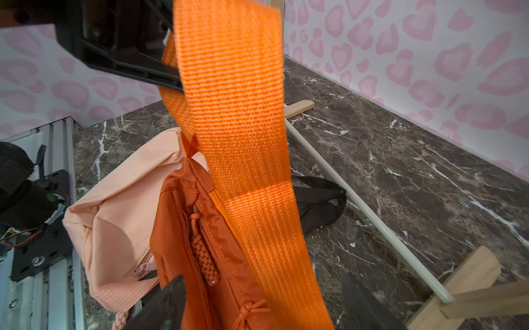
Give me the depth of the orange strap @ 228,115. In inches, please. Say it as you would aloud.
Answer: three inches
In the robot's wrist image, does the tool tip move up or down to aim at the orange strap @ 228,115?
Answer: up
Looking at the gripper, is the orange strap @ 228,115 off to its left or its right?
Answer: left
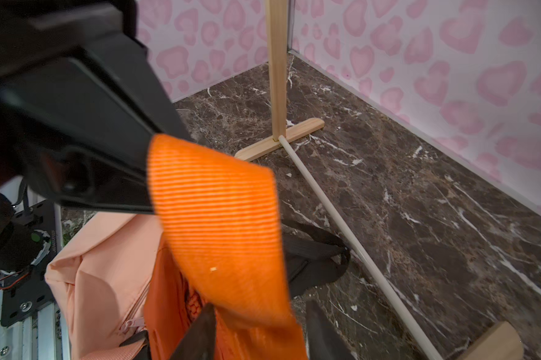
In the robot's wrist image, does the tool tip move up or down to aim at the orange strap @ 214,193?
Answer: up
Looking at the gripper, is the orange strap @ 214,193 off to its left or its right?
Answer: left
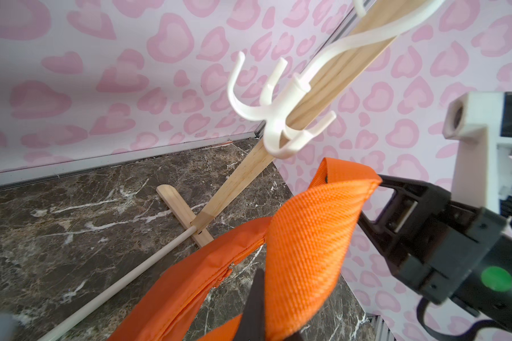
Looking at the gripper, is the orange bag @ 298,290 off to its left or its right?
Answer: right
